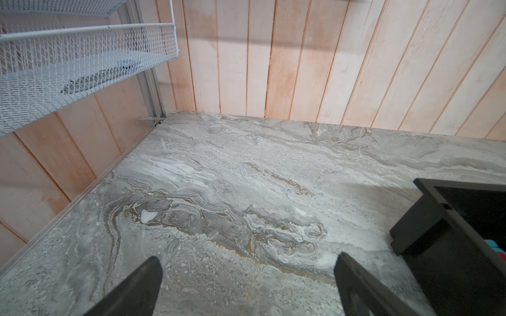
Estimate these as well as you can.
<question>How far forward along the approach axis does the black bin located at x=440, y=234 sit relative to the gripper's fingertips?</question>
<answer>54 mm</answer>
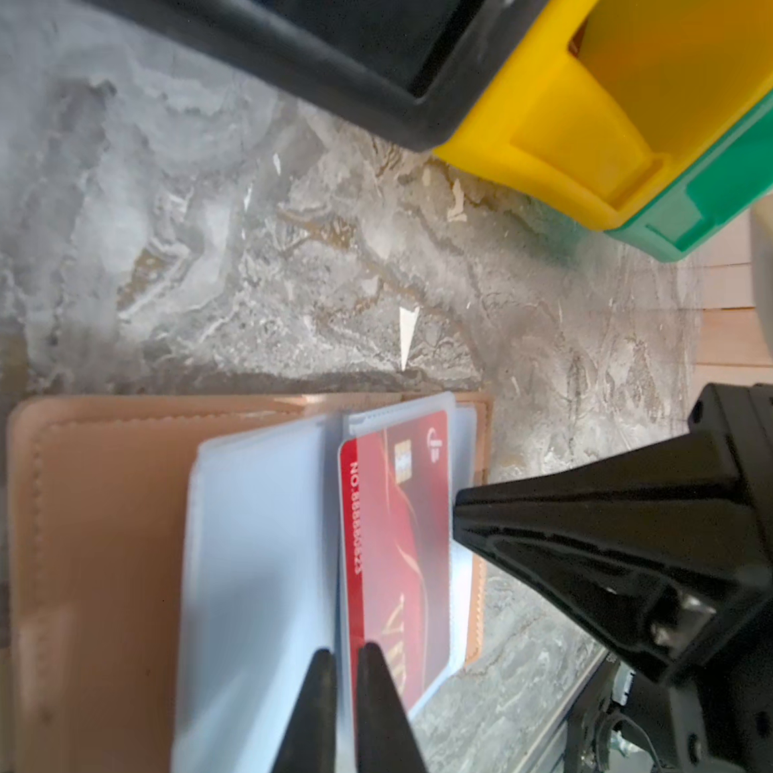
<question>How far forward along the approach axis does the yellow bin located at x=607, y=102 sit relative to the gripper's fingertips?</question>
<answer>84 mm</answer>
